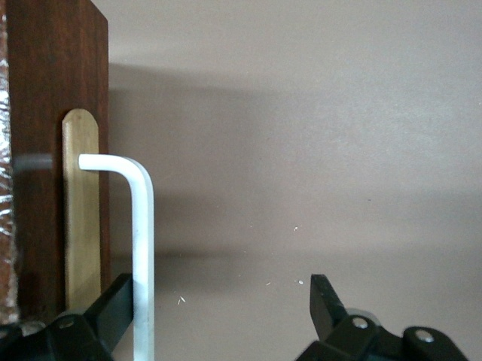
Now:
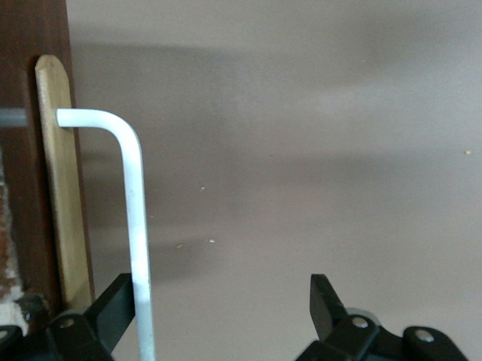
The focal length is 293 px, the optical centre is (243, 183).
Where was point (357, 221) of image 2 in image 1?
[467, 279]
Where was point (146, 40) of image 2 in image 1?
[255, 86]
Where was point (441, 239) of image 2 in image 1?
out of view
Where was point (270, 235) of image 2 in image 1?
[364, 283]
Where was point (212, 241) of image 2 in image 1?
[301, 282]
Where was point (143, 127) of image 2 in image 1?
[245, 165]
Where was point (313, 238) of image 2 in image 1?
[413, 292]
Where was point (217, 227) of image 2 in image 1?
[308, 268]
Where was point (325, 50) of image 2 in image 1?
[436, 92]
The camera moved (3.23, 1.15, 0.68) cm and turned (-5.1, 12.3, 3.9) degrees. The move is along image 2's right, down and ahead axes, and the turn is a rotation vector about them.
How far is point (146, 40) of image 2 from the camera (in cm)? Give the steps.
In image 1: (255, 86)
Lens distortion: small
Corrected for the turn = (255, 86) rotated by (5.1, -12.3, -3.9) degrees = (183, 56)
Shift in x = 183 - 146 = 37 px
Pixels from centre = 183 - 243 = -60 px
Depth = (focal length * move right - pixels from centre * move ahead) / shift = (293 * 3.23 - (-60) * 0.68) / 37 = (946.39 - (-40.8)) / 37 = 987.19 / 37 = 26.7 cm
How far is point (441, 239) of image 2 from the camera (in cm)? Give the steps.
In image 1: out of view, so can't triangulate
Depth ~ 35.8 cm
